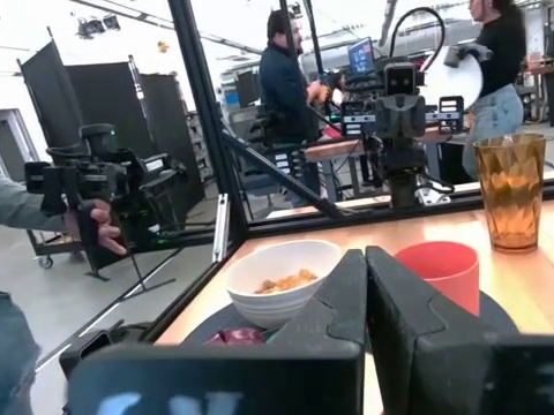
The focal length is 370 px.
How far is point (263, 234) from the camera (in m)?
0.833
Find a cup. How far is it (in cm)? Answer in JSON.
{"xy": [510, 155], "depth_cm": 47.7}
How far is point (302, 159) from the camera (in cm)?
238.6
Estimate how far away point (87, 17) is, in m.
4.389
